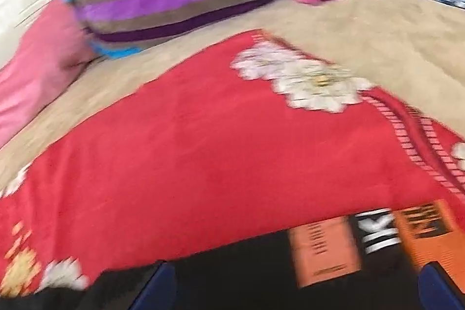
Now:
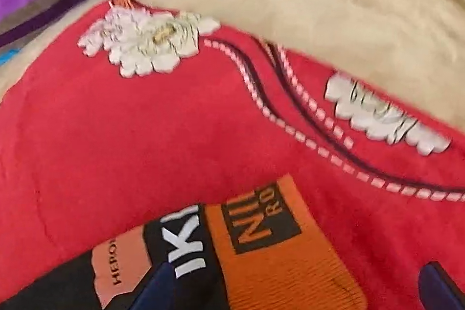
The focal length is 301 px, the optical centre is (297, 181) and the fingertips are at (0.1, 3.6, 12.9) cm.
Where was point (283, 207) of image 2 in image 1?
[440, 216]
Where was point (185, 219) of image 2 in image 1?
[379, 215]
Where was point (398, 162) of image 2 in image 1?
out of view
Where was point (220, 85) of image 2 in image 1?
[381, 132]
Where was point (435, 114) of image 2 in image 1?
out of view
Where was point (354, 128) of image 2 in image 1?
out of view
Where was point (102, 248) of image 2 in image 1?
[304, 228]
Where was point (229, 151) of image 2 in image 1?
[394, 179]
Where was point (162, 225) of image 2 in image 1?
[357, 218]
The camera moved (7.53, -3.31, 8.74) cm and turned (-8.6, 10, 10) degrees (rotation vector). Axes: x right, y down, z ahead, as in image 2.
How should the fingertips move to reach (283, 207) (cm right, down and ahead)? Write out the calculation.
Same point in image 1: (440, 216)
Lens distortion: too large to triangulate
Depth by eye ≈ 13.6 cm
Right of the camera = (x - centre x) × depth / focal length = (283 - 297) × 13.6 / 301 = -0.6 cm
Down from the camera = (y - centre y) × depth / focal length = (207 - 181) × 13.6 / 301 = 1.2 cm
From the fingertips = (right, down, depth) - fingertips = (-0.6, 1.2, 13.6) - (0.1, 3.6, 12.9) = (-0.7, -2.4, 0.7) cm
Would closing now pinch that exact spot? no
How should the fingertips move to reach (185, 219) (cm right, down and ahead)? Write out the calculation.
Same point in image 1: (379, 215)
Lens distortion: small
Without the rotation = (379, 215) rotated by (8.6, -10, -10) degrees = (325, 160)
Shift in x = 325 - 185 = 140 px
Pixels from centre = 325 - 297 = 28 px
Depth = (focal length × move right - pixels from centre × move ahead) / shift = (301 × 7.53 - 28 × 8.74) / 140 = (2266.53 - 244.72) / 140 = 2021.81 / 140 = 14.4 cm
Right of the camera ≈ -5.7 cm
Down from the camera ≈ 2.0 cm
From the fingertips = (right, down, depth) - fingertips = (-5.7, 2.0, 14.4) - (0.1, 3.6, 12.9) = (-5.8, -1.6, 1.5) cm
Would closing now pinch that exact spot? no
